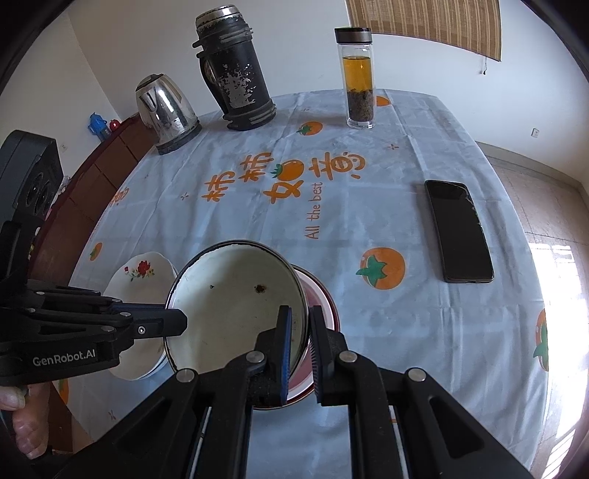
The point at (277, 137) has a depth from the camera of 43.2 cm.
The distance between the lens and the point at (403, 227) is 26.2 cm.
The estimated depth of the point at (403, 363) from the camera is 18.4 cm.
